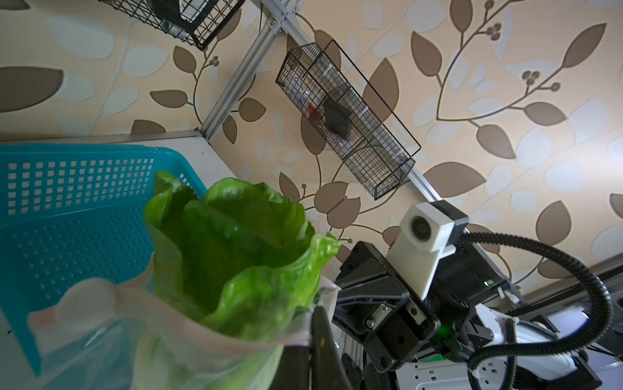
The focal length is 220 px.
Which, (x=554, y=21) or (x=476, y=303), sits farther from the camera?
(x=554, y=21)

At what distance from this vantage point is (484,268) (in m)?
0.25

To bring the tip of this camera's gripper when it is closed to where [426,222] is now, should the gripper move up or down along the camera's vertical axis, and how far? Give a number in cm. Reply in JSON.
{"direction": "up", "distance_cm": 2.7}

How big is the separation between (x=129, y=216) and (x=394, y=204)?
649 millimetres

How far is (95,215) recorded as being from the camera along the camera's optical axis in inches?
14.50

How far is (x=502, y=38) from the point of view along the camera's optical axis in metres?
0.49

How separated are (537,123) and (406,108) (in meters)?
0.30

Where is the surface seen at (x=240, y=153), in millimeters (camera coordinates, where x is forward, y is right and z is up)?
(765, -248, 135)

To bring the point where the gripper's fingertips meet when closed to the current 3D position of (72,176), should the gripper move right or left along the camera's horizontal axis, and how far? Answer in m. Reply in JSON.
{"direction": "left", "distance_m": 0.354}

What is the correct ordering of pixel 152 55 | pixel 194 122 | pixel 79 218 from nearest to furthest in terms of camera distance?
pixel 79 218
pixel 152 55
pixel 194 122

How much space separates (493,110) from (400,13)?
0.32 metres

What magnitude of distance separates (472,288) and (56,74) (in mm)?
658

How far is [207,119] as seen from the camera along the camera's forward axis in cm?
72.1

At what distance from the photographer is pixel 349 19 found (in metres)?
0.56

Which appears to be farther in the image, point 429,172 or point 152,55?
point 429,172

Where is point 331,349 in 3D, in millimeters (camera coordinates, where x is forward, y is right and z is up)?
(69, 7, -46)

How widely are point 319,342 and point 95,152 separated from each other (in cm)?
42.8

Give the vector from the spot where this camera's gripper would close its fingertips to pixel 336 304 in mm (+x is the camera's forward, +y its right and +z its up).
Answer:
(88, 21, -37)

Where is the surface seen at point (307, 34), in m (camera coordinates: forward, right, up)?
(0.602, -0.009, 0.416)

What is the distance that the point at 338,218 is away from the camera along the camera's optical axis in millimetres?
726

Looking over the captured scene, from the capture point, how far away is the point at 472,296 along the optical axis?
255 millimetres

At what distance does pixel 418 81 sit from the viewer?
21.98 inches

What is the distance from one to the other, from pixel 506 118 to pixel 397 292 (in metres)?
0.58

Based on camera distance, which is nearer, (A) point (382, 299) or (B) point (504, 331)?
(A) point (382, 299)

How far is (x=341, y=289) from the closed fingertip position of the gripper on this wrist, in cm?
9.8

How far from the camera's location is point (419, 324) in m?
0.20

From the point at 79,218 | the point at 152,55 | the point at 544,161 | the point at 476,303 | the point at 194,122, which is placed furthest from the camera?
the point at 194,122
